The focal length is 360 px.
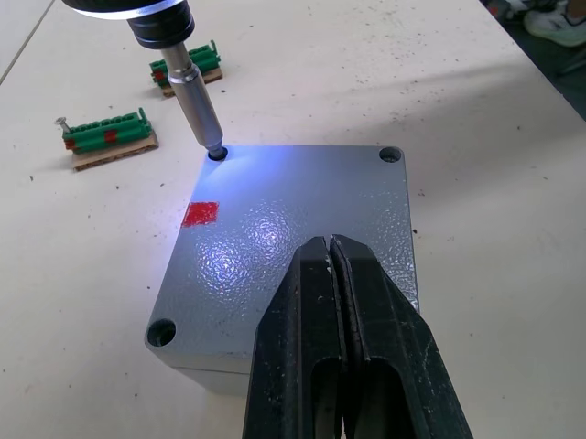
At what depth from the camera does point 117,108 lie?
0.810 ft

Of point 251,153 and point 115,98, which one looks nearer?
point 251,153

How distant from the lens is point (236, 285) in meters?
0.103

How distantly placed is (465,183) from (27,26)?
0.403 metres

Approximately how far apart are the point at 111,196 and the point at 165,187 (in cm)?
3.1

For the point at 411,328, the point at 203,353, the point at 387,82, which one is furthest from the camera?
the point at 387,82

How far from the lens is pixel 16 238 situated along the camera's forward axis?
188 millimetres

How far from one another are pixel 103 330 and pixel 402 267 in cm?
13.0

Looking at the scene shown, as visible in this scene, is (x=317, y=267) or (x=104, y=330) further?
(x=104, y=330)

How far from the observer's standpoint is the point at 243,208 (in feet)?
0.391

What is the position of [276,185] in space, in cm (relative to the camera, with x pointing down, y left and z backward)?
(-1.1, 0.6, -12.2)

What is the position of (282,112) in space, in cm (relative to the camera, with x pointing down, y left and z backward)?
(-6.8, 0.6, -23.1)

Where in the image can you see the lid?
[294,247]

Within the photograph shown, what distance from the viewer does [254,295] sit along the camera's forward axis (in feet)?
0.329

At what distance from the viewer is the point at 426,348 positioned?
2.41 inches

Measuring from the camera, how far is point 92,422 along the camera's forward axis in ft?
0.441

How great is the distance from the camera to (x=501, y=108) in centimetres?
21.8

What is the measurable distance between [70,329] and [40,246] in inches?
2.15
